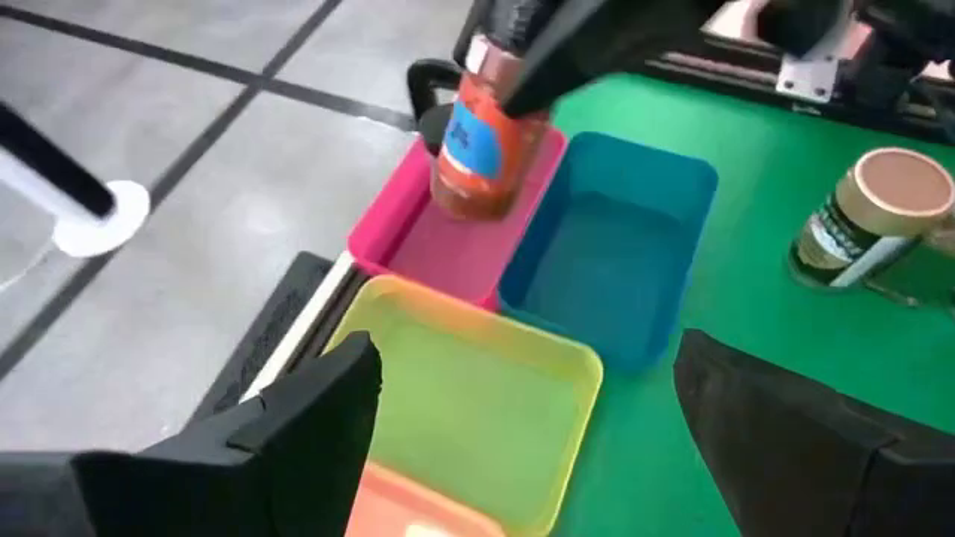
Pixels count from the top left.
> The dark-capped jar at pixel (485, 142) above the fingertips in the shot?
Yes.
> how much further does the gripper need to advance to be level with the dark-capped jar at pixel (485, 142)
Around 4.9in to go.
